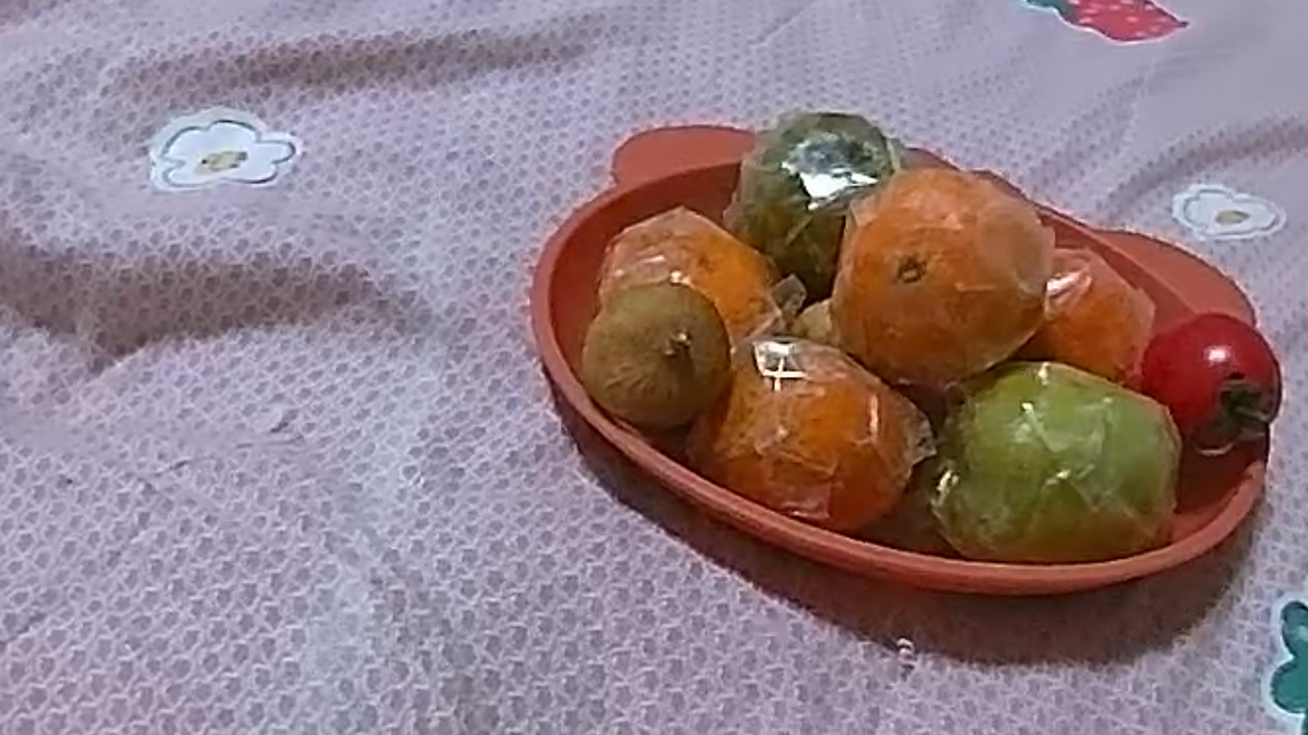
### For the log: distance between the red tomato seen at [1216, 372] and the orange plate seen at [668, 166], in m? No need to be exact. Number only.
0.14

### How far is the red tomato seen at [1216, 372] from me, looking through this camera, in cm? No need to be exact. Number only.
21

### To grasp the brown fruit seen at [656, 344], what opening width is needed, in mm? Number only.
25

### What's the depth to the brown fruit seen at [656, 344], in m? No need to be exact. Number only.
0.21

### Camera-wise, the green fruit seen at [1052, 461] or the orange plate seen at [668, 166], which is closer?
green fruit

